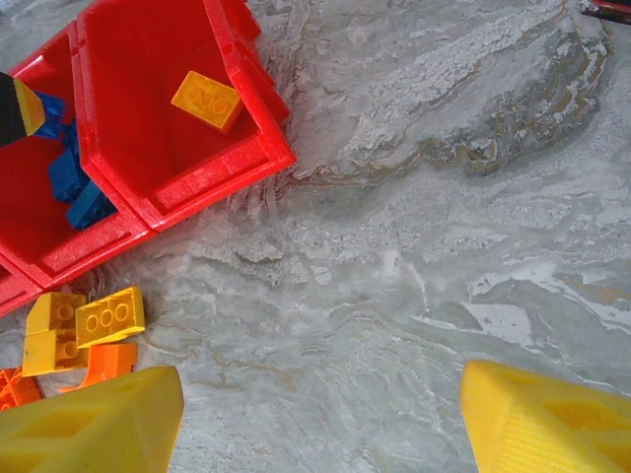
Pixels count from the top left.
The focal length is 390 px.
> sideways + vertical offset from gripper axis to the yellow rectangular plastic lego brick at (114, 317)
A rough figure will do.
16 cm left; 11 cm down
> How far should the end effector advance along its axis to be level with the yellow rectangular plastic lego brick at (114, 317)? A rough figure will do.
17 cm
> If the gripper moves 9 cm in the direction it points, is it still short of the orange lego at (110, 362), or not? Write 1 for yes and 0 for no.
1
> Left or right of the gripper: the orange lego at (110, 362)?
left
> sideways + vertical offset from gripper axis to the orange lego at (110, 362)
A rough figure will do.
16 cm left; 14 cm down
